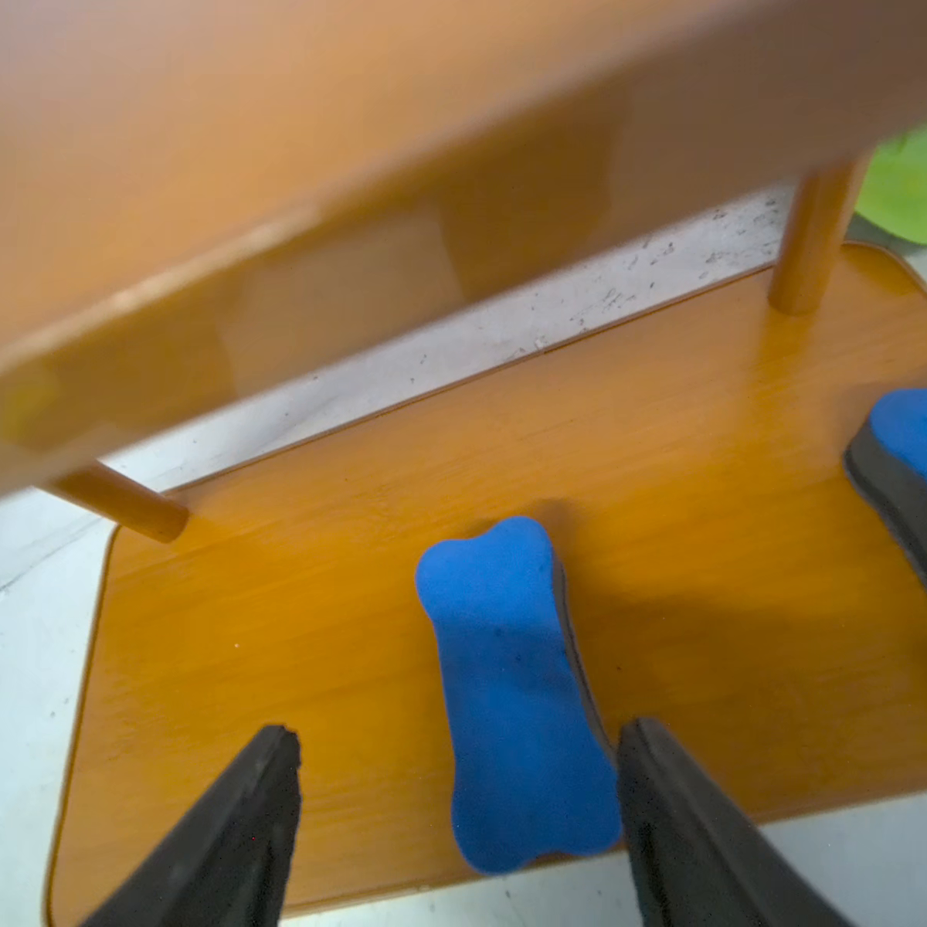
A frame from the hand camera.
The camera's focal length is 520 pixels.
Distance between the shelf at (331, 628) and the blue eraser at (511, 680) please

6.9 cm

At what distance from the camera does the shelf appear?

16.6 cm

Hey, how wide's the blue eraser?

3.3 cm

